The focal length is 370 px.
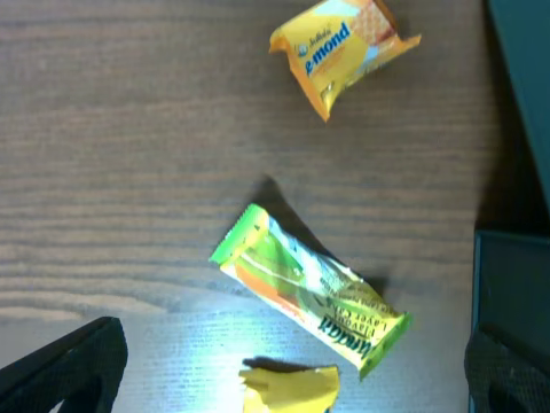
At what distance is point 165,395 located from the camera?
0.255 meters

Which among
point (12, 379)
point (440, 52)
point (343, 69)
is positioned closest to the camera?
point (12, 379)

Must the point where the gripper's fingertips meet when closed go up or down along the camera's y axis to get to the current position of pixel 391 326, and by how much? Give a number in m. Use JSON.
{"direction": "down", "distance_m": 0.035}

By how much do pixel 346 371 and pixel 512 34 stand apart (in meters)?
0.233

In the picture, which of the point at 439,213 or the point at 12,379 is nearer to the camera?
the point at 12,379

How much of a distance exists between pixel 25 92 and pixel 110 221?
0.347 feet

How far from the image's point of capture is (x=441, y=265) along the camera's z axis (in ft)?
0.783

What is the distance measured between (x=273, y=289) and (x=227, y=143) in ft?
0.327

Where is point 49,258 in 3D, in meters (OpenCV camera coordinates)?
(-0.153, 0.036, 0.260)

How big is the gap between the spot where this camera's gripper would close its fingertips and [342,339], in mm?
133

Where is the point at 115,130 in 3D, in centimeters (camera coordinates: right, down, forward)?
(-10.7, -5.1, 25.5)

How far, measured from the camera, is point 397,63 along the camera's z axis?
23.9 centimetres

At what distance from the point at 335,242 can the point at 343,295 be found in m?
0.034

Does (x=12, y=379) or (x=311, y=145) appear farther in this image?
(x=311, y=145)

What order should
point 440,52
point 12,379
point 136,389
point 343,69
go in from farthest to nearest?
point 136,389
point 440,52
point 343,69
point 12,379

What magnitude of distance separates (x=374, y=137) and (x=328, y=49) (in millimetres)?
62

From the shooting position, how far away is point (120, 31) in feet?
0.831

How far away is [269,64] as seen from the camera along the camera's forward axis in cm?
24.6

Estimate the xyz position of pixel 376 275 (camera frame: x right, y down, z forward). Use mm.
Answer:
(67, 46, 242)

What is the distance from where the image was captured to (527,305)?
0.601 feet

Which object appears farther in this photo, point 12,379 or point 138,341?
point 138,341

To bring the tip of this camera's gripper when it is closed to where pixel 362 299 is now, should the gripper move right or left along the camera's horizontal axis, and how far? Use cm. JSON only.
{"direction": "right", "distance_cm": 5.0}

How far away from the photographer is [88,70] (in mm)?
256

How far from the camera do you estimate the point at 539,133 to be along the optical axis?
0.180 m

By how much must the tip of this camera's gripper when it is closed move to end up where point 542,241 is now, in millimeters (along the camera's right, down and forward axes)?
(124, -17, 75)

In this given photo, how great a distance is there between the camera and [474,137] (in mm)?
235

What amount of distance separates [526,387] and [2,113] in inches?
12.54
